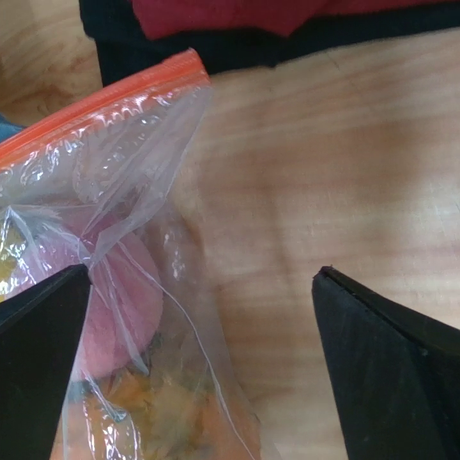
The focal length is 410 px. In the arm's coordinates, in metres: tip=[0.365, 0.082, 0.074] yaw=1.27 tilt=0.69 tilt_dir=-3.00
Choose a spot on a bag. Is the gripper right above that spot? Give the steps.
Bag: at (113, 153)
Going straight down, the gripper lands at: (238, 234)
Error right in the picture ≈ -0.045 m
Error up in the picture ≈ 0.041 m
Picture right, in the arm's axes = (cos(yaw), sin(yaw)) = (cos(1.27), sin(1.27)) = (0.296, 0.955)
Picture up, in the arm's axes = (-sin(yaw), cos(yaw)) = (-0.955, 0.296)
Move = error right · picture right + error up · picture up = -0.045 · (0.296, 0.955) + 0.041 · (-0.955, 0.296) = (-0.052, -0.031) m
New position = tip + move = (0.365, 0.082) + (-0.052, -0.031) = (0.313, 0.051) m
Length of the move = √((-0.052)² + (-0.031)²) = 0.061 m
Lined up (within 0.02 m)? 0.061 ≥ 0.02, so no
